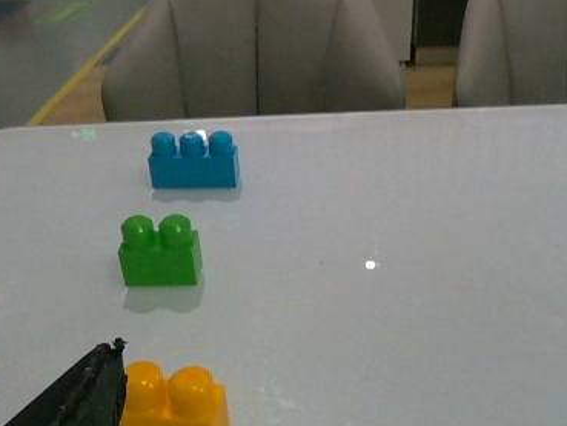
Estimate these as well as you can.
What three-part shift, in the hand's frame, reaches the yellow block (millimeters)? Left: 84 millimeters, down: 221 millimeters and forward: 177 millimeters
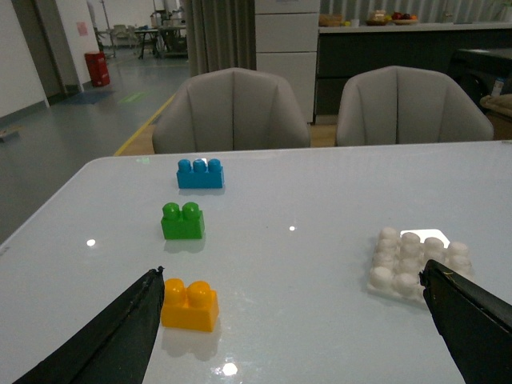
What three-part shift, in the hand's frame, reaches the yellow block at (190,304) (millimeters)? Left: 84 millimeters, down: 220 millimeters and forward: 178 millimeters
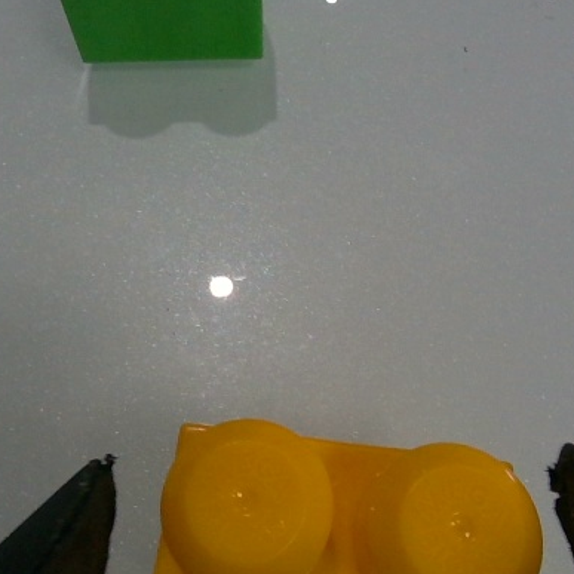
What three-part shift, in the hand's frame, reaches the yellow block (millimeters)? Right: 5 millimeters, down: 9 millimeters and back: 10 millimeters
